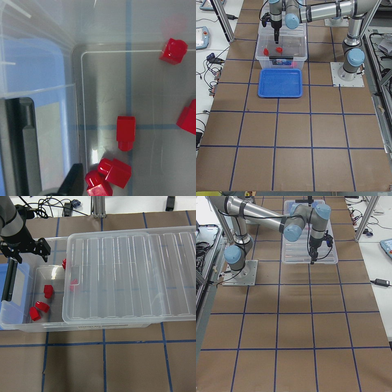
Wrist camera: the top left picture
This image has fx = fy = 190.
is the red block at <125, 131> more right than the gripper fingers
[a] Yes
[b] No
b
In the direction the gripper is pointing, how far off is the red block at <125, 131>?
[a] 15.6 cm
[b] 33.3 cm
a
